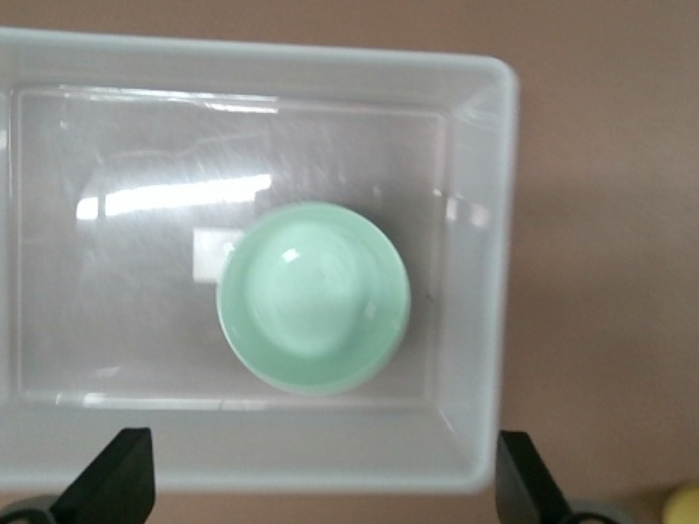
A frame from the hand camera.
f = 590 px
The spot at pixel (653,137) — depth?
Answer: ~0.420 meters.
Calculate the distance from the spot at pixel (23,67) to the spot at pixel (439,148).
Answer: ~0.268 meters.
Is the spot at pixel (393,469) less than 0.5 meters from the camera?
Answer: Yes.
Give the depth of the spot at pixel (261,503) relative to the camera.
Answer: ~0.430 meters.
